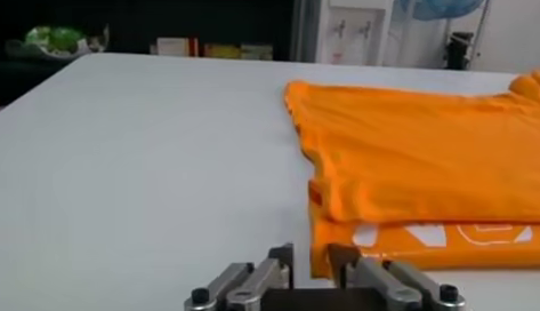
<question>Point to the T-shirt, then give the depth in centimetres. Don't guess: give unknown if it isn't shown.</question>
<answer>(474,169), 33.2 cm</answer>
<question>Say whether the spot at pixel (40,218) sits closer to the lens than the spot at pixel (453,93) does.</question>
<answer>Yes.</answer>
